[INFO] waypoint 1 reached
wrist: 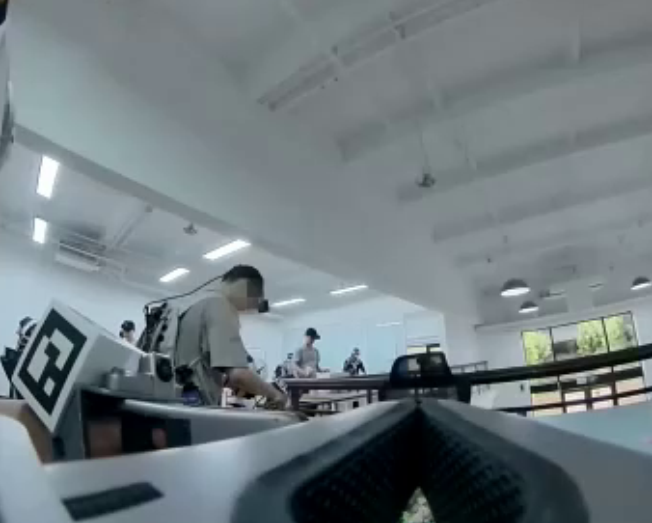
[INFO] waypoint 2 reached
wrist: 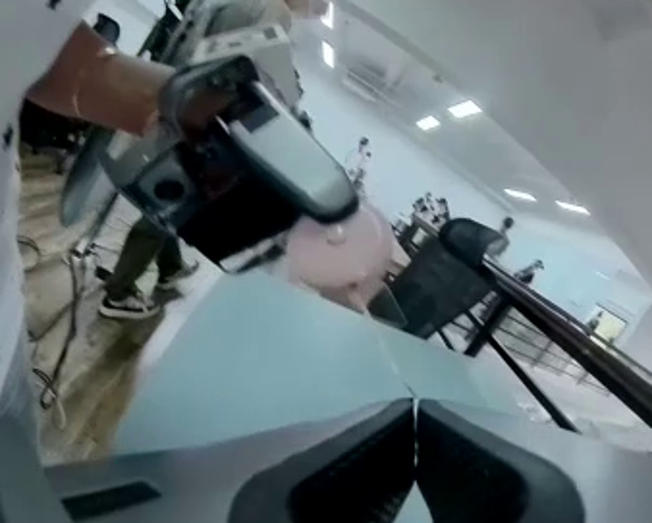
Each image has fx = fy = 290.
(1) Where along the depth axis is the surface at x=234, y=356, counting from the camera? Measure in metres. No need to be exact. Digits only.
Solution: 0.4
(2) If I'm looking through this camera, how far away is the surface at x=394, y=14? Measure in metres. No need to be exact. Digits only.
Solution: 1.8
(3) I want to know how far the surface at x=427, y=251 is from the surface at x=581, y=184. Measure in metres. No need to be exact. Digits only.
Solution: 2.4
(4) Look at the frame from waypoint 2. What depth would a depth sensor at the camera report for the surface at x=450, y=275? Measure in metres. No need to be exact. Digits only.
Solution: 1.1
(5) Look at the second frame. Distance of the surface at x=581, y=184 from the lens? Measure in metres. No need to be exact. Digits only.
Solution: 2.2
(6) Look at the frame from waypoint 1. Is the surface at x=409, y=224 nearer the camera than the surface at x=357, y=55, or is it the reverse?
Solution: surface at x=357, y=55
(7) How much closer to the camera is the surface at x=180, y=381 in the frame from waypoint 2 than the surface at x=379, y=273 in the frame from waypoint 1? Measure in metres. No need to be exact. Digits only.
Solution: 3.5
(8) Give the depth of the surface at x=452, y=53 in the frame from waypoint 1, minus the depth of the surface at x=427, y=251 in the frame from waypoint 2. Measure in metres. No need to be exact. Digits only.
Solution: 0.8
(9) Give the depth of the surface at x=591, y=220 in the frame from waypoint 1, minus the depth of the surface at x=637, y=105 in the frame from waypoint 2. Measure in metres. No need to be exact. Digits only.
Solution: 2.5
